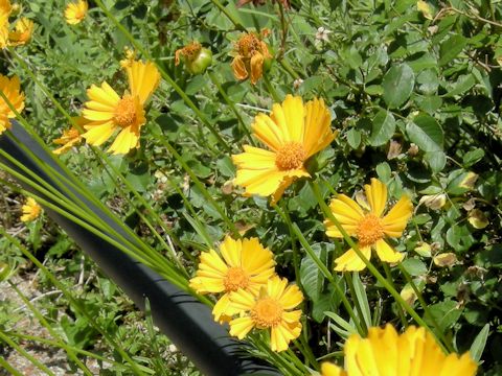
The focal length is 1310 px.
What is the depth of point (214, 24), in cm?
83.8
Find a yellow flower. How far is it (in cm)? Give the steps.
Pixel: (284, 146)
Endpoints: (245, 194), (322, 100)
Span in the image = √((322 - 245)² + (194 - 100)²) = 122 px
Physical span ≈ 5.5 cm
Depth = focal length × physical span / span in the image = 1310 × 5.5 / 122 = 59.1 cm
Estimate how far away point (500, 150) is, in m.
0.760
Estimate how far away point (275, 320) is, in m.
0.643
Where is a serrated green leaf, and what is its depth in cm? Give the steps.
Pixel: (397, 85)
Endpoints: (391, 108), (405, 64)
Span in the image = √((405 - 391)² + (108 - 64)²) = 46 px
Physical span ≈ 2.4 cm
Depth = focal length × physical span / span in the image = 1310 × 2.4 / 46 = 68.3 cm
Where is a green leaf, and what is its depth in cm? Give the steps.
Pixel: (314, 272)
Endpoints: (309, 297), (322, 242)
Span in the image = √((322 - 309)² + (297 - 242)²) = 57 px
Physical span ≈ 3.0 cm
Depth = focal length × physical span / span in the image = 1310 × 3.0 / 57 = 68.9 cm
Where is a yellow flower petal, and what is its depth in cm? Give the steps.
Pixel: (352, 260)
Endpoints: (335, 268), (370, 252)
Span in the image = √((370 - 335)² + (268 - 252)²) = 38 px
Physical span ≈ 1.8 cm
Depth = focal length × physical span / span in the image = 1310 × 1.8 / 38 = 62.1 cm
